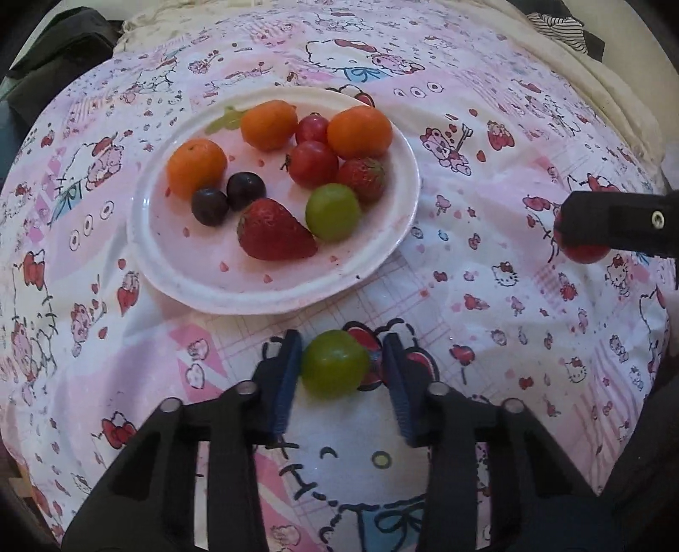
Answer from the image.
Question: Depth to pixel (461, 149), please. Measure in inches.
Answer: About 7.4 inches.

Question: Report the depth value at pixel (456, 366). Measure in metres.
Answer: About 0.123 metres.

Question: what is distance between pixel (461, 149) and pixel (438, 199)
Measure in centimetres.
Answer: About 7.5 centimetres.

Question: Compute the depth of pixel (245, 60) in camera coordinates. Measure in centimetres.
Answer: About 23.6 centimetres.

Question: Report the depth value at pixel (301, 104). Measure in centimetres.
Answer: About 19.0 centimetres.

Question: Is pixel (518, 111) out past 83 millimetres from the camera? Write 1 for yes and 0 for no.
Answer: 1

